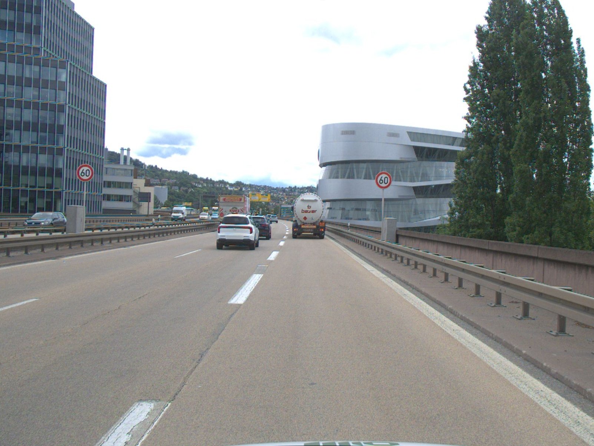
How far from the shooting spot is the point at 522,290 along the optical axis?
858cm

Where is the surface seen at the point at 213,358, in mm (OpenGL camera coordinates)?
(-924, -1426, -6693)

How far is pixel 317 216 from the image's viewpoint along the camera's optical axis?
45.2 metres

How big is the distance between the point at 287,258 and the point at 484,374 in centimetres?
1816

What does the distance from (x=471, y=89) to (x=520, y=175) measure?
44.5 ft

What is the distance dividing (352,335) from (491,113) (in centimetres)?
4272

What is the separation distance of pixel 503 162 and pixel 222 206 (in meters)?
27.4

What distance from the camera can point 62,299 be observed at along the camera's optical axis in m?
11.4

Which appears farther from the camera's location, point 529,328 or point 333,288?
point 333,288

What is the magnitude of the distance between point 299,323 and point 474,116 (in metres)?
41.3

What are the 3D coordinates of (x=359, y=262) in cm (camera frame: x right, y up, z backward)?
(237, -142, -2283)

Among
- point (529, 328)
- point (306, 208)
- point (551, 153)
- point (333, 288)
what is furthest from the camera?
point (306, 208)

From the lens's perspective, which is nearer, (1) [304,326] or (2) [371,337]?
(2) [371,337]

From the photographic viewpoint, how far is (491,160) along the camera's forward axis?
154 feet

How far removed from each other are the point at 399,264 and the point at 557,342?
13198 millimetres

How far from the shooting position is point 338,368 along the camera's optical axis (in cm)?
632

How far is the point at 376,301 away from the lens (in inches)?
452

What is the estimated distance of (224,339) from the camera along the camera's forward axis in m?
7.80

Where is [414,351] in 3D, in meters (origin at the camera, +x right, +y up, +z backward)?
(1.40, -1.46, -7.10)

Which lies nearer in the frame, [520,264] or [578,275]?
[578,275]

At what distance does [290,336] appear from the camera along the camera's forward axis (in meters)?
8.01

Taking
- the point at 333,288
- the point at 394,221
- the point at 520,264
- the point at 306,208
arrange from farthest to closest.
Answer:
the point at 306,208
the point at 394,221
the point at 333,288
the point at 520,264

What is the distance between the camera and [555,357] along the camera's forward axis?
651 cm
